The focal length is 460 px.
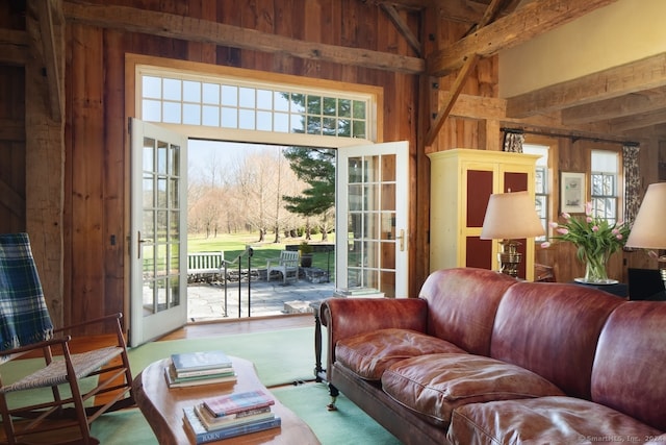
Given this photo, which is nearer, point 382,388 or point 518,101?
point 382,388

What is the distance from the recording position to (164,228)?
4531mm

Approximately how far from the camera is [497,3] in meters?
4.66

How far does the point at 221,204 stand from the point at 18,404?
9.20 metres

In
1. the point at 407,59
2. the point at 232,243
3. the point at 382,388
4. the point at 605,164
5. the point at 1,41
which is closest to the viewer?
the point at 382,388

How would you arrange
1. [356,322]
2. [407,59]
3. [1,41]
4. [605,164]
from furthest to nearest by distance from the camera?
1. [605,164]
2. [407,59]
3. [1,41]
4. [356,322]

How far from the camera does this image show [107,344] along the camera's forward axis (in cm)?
402

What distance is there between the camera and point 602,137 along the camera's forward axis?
24.7ft

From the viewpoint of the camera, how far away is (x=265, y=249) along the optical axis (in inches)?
484

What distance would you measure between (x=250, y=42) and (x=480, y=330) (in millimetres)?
3762

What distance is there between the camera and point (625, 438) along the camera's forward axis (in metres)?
1.35

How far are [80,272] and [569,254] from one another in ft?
22.2

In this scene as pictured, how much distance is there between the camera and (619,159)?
25.5 ft

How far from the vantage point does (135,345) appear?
407 centimetres

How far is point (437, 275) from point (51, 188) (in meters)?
3.35

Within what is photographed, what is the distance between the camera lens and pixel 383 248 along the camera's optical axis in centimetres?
543

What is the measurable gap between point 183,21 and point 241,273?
7.22 m

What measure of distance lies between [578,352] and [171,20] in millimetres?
4376

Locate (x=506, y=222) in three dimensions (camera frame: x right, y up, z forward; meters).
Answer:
(1.17, 0.00, 3.12)

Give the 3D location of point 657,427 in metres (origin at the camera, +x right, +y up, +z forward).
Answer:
(1.06, -0.67, 1.50)

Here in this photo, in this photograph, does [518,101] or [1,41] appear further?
[518,101]

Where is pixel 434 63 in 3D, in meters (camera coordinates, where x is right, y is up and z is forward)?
(1.21, 1.90, 5.50)
